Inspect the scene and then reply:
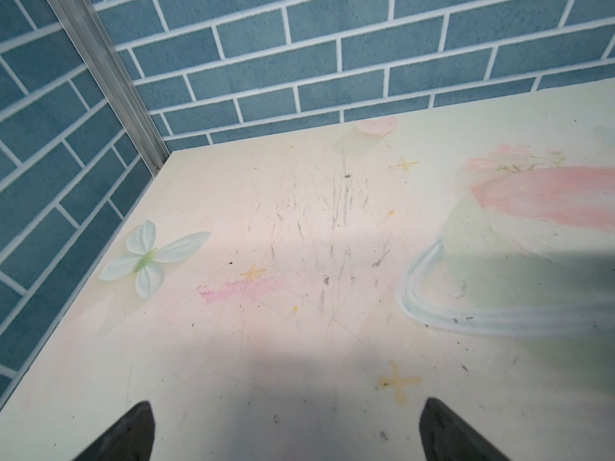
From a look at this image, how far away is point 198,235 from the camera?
0.923 feet

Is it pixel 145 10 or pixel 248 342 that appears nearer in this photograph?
pixel 248 342

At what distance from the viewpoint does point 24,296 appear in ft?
0.811

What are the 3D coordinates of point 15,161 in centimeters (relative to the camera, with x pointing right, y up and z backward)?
(-29.4, 6.5, -25.5)

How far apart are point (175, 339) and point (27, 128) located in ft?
0.890

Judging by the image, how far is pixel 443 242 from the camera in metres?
0.229

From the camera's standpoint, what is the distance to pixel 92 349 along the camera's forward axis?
203 millimetres

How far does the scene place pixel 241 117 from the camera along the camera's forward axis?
427 mm

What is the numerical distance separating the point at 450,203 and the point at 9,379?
439mm

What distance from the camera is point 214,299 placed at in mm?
221

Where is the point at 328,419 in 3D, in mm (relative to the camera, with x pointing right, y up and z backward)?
(12, -103, -151)

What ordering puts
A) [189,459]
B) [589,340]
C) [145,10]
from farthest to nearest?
[145,10] > [589,340] > [189,459]

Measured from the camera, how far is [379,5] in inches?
13.33

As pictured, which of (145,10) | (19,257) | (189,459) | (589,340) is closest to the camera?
(189,459)

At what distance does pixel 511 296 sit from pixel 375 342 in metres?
0.096

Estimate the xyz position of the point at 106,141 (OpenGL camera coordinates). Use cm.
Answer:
(-28.1, 11.6, -36.6)

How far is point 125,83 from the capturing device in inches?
14.99

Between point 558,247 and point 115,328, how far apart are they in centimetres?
35.2

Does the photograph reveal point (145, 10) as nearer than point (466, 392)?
No

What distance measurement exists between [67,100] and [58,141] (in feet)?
0.175

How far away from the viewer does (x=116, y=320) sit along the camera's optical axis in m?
0.220

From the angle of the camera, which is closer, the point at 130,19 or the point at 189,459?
the point at 189,459

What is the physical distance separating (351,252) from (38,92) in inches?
14.66
